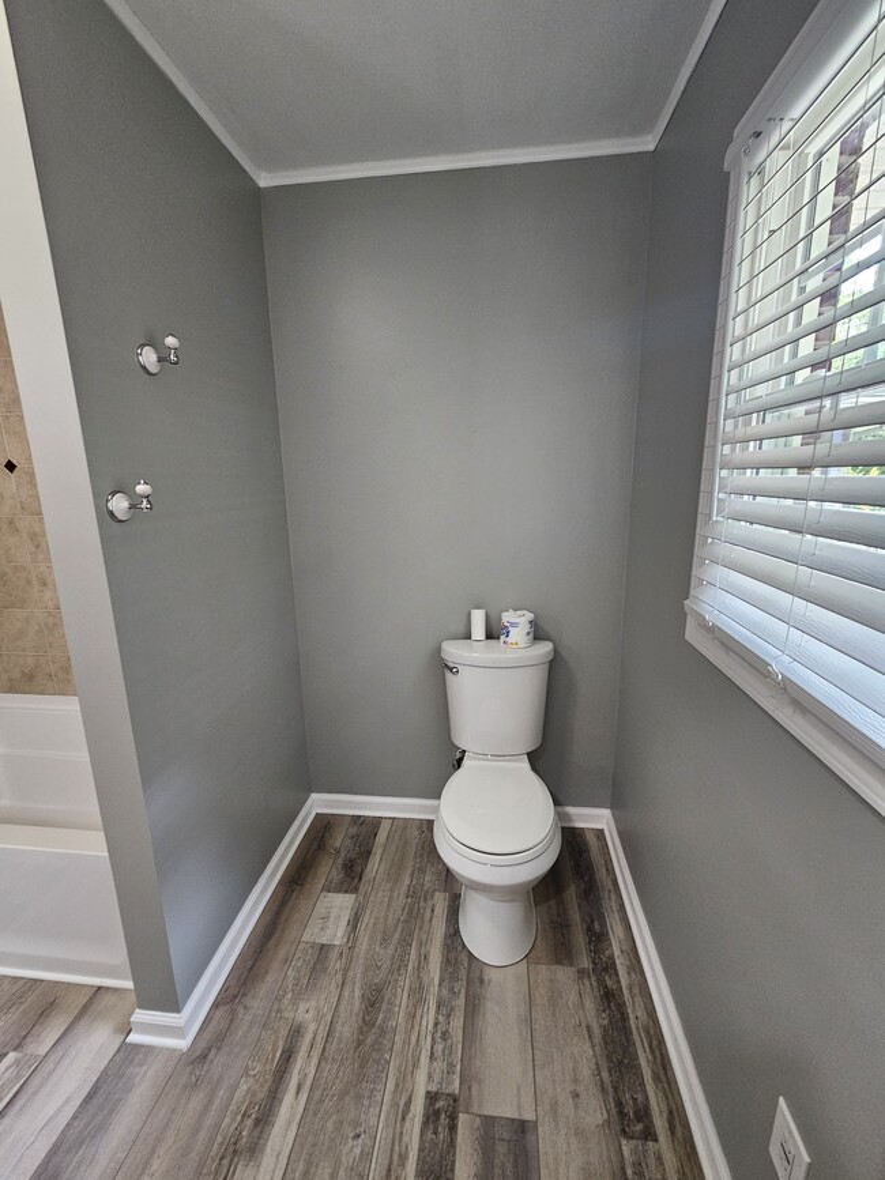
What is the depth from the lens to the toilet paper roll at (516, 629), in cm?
175.1
